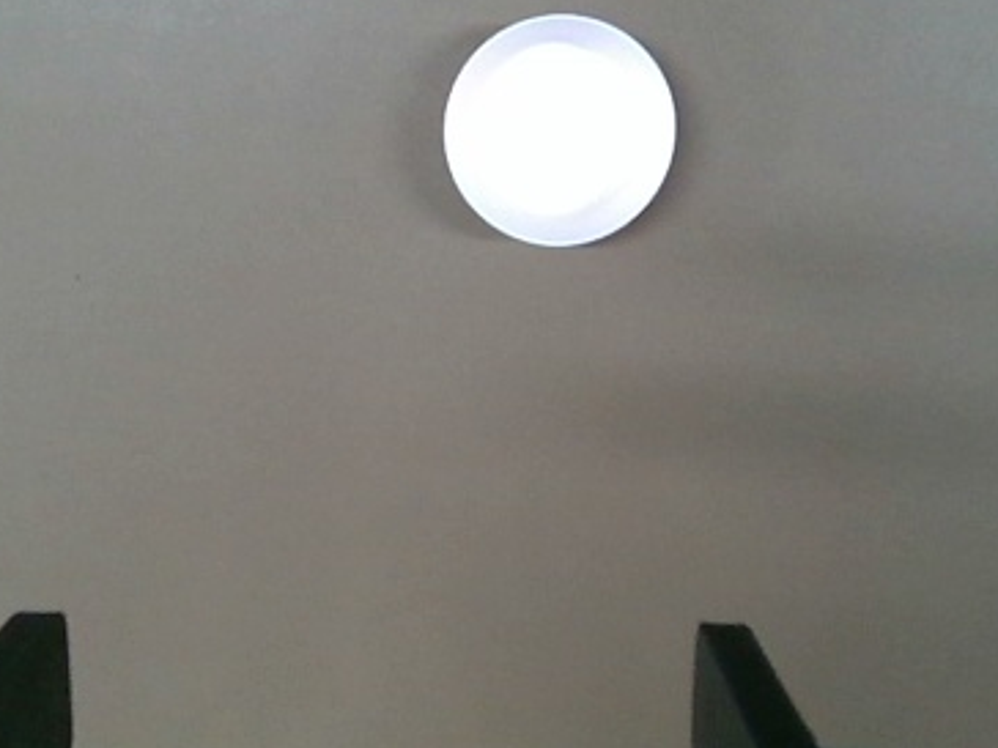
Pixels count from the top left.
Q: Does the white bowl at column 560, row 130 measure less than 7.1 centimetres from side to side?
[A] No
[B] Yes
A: A
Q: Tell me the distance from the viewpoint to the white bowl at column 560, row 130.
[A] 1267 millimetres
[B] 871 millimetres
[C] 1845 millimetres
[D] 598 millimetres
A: D
